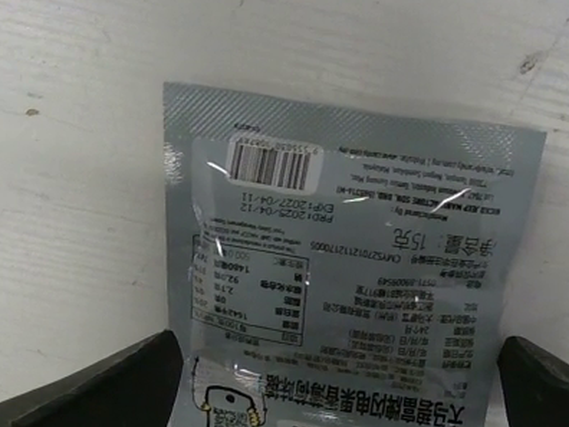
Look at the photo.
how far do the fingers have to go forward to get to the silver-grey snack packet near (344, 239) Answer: 1.3 centimetres.
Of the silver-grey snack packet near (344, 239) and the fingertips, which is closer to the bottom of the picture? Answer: The fingertips.
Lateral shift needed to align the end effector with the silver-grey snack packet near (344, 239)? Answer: Right by 0.2 centimetres.
